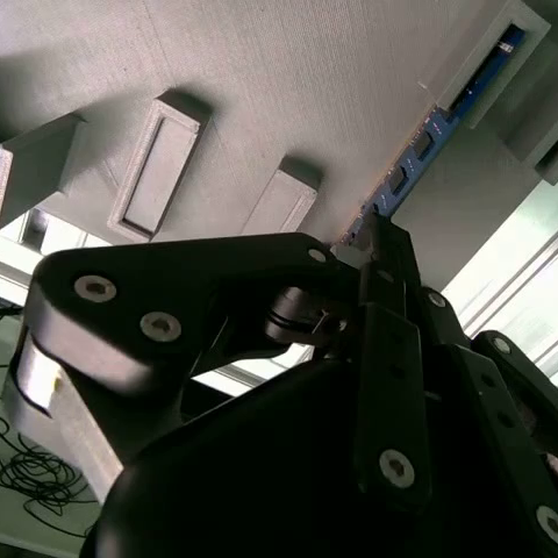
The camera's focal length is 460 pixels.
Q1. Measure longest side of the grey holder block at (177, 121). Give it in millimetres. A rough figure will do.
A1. ~59 mm.

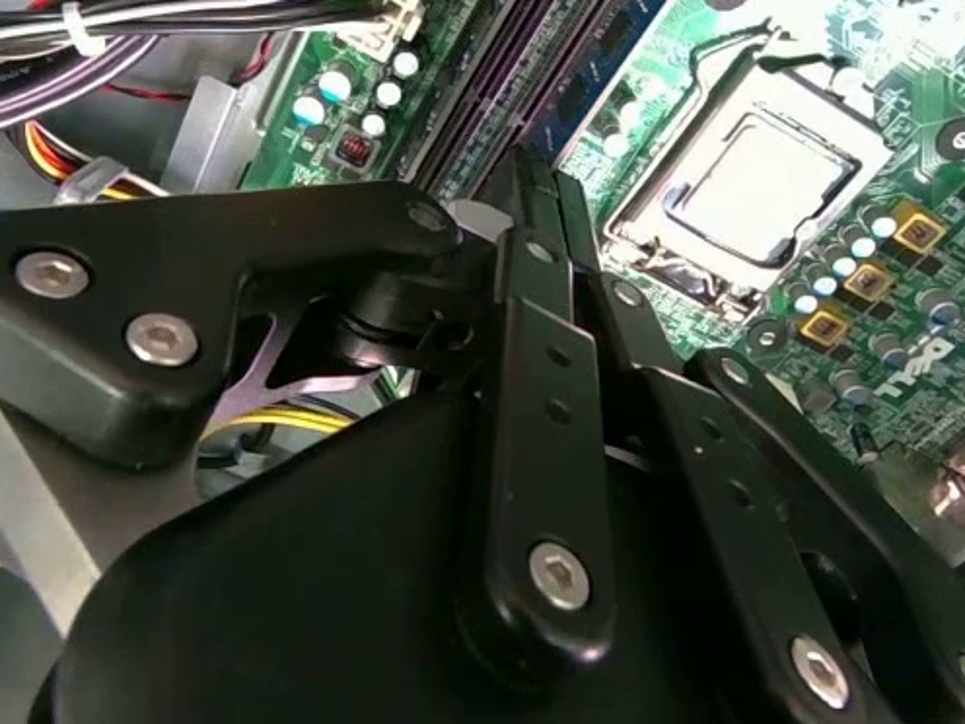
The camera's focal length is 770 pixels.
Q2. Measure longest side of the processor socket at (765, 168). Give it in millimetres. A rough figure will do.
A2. ~70 mm.

